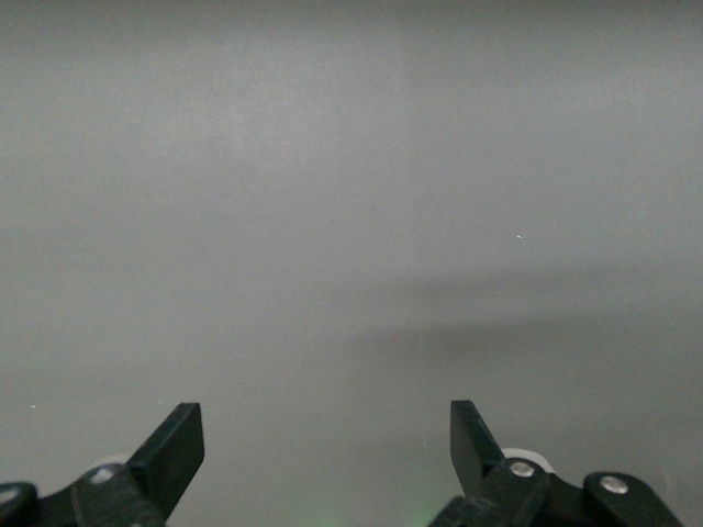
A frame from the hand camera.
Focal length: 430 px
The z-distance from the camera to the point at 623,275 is 56.7cm.
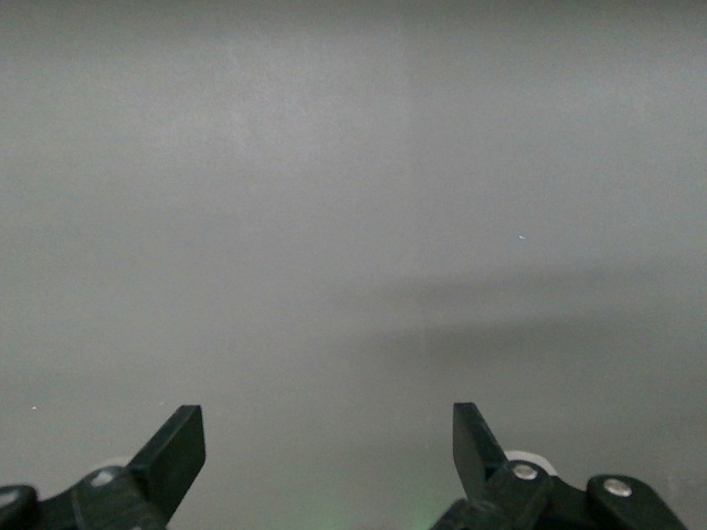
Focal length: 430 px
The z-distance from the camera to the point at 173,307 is 58.5cm.
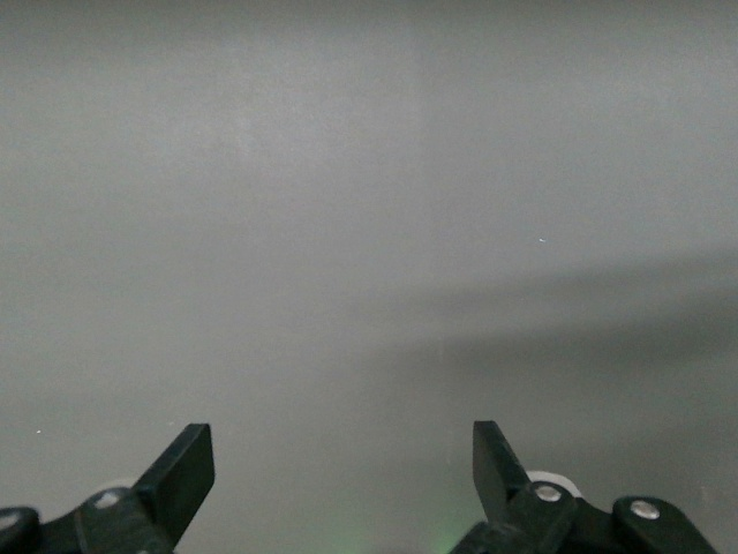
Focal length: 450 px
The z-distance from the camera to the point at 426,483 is 63.1cm.
